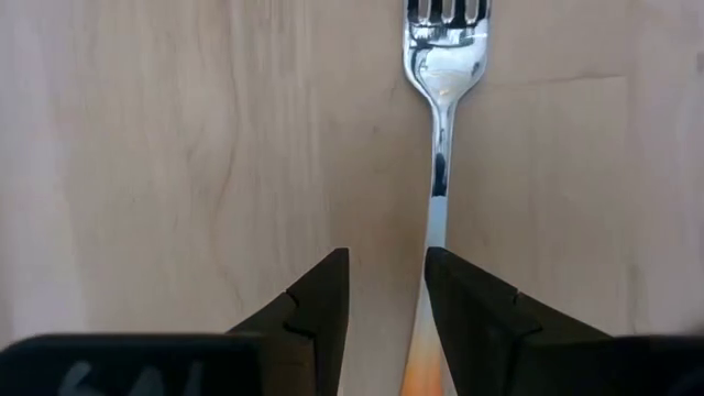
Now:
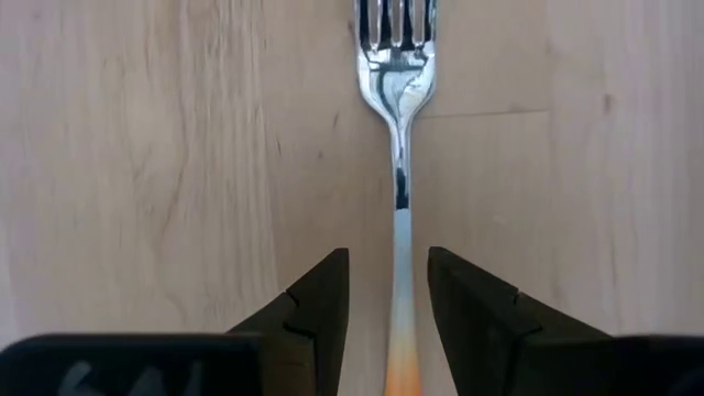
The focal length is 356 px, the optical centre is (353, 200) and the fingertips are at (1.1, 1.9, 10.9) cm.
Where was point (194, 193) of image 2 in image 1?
[246, 172]
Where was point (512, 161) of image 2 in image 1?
[581, 133]
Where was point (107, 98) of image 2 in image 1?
[159, 76]
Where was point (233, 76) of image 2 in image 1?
[285, 52]
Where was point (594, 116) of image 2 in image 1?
[685, 78]
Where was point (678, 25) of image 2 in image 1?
out of view
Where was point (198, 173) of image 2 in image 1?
[251, 152]
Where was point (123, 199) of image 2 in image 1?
[177, 180]
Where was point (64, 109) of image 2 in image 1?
[117, 88]
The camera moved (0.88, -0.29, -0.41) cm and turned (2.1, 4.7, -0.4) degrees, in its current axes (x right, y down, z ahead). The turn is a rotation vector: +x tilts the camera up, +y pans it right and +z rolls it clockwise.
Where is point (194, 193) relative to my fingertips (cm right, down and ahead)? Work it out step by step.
Same point in image 1: (246, 172)
Lens distortion: small
Without the rotation = (246, 172) rotated by (-2.1, -4.7, 0.4) degrees = (214, 184)
Parallax in x = 214 - 194 = 20 px
Pixels from centre = 214 - 353 = -139 px
Depth = (focal length * move right - pixels from centre * move ahead) / parallax = (356 * 0.88 - (-139) * (-0.41)) / 20 = (313.28 - 56.99) / 20 = 256.29 / 20 = 12.8 cm
Right of the camera = (x - centre x) * depth / focal length = (194 - 353) * 12.8 / 356 = -5.7 cm
Down from the camera = (y - centre y) * depth / focal length = (193 - 200) * 12.8 / 356 = -0.3 cm
Offset = (right, down, depth) - fingertips = (-5.7, -0.3, 12.8) - (1.1, 1.9, 10.9) = (-6.8, -2.2, 1.9) cm
Between the fingers? no
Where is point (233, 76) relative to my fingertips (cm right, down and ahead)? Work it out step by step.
Same point in image 1: (285, 52)
Lens distortion: small
Without the rotation = (285, 52) rotated by (-2.1, -4.7, 0.4) degrees = (256, 64)
Parallax in x = 256 - 233 = 23 px
Pixels from centre = 256 - 353 = -97 px
Depth = (focal length * move right - pixels from centre * move ahead) / parallax = (356 * 0.88 - (-97) * (-0.41)) / 23 = (313.28 - 39.77) / 23 = 273.51 / 23 = 11.9 cm
Right of the camera = (x - centre x) * depth / focal length = (233 - 353) * 11.9 / 356 = -4.0 cm
Down from the camera = (y - centre y) * depth / focal length = (76 - 200) * 11.9 / 356 = -4.1 cm
Offset = (right, down, depth) - fingertips = (-4.0, -4.1, 11.9) - (1.1, 1.9, 10.9) = (-5.1, -6.0, 1.0) cm
Between the fingers? no
